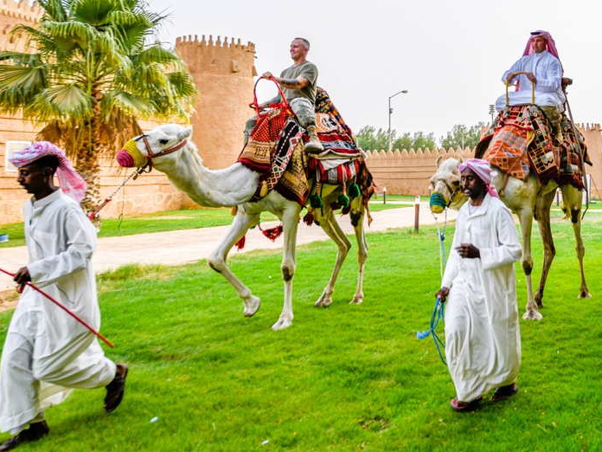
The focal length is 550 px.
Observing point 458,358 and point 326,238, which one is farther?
point 326,238

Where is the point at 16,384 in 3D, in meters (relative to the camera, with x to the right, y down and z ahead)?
(-1.67, 0.93, 3.41)

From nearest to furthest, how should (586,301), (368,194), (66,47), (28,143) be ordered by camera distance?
(586,301), (368,194), (66,47), (28,143)

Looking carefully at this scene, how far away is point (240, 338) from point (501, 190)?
3.18 metres

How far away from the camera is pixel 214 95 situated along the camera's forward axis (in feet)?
96.2

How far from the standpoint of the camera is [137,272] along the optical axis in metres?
9.51

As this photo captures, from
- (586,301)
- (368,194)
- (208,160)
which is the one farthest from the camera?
(208,160)

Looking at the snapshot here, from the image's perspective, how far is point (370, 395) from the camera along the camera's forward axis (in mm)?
4050

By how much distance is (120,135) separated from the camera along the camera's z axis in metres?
14.9

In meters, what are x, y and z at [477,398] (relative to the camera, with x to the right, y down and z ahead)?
(1.22, 1.20, 3.70)

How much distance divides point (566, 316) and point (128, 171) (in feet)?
67.4

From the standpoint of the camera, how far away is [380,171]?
44.9 m

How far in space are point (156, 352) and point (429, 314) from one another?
3003mm

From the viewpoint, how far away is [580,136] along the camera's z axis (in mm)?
7102

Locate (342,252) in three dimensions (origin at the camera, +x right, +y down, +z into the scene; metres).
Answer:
(0.59, 0.37, 7.56)

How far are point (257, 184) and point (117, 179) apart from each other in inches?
758

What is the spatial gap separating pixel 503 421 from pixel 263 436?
1.56 meters

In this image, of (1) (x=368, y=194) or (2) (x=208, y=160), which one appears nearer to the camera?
(1) (x=368, y=194)

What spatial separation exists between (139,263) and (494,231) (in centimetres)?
782

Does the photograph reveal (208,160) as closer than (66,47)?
No

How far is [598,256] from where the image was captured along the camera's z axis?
10.3 metres

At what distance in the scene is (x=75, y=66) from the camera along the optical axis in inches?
552

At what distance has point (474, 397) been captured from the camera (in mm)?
3564
